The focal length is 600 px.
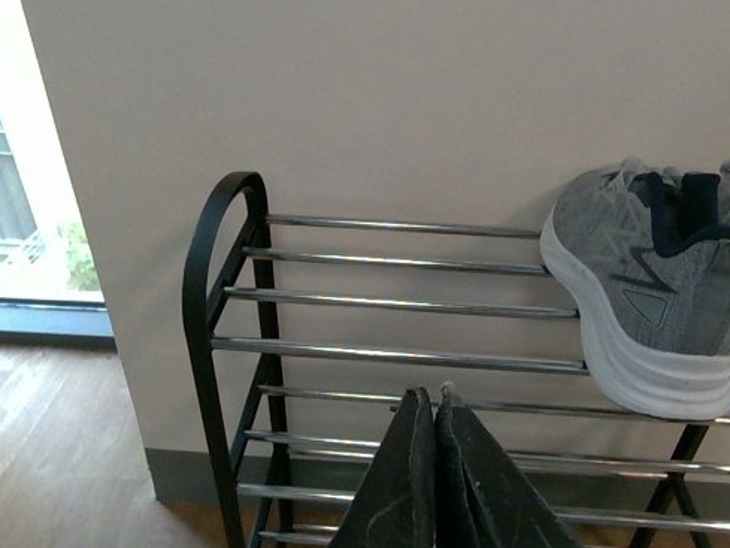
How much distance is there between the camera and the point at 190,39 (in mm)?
488

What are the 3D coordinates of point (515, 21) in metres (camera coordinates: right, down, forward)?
(0.115, -0.193, 0.453)

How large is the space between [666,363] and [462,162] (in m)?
0.263

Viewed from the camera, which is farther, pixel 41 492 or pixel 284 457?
pixel 41 492

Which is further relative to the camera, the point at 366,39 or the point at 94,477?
the point at 94,477

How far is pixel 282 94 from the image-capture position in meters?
0.503

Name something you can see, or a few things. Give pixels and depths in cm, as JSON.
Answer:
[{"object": "rack", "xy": [218, 300], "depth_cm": 41.7}]

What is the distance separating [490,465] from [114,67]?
1.725 feet

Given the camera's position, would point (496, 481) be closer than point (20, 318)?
Yes

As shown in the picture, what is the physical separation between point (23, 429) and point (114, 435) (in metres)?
0.165

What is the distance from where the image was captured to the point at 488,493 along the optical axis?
0.236 ft

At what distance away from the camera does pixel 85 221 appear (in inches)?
23.31

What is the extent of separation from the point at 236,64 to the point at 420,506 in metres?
0.483

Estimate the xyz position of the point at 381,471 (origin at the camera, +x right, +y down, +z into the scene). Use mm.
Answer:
(2, 25, 76)

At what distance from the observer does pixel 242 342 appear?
15.96 inches

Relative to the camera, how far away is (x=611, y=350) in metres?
0.339

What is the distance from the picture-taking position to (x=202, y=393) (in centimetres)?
42.0

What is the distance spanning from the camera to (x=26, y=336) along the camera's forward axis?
1.247 meters
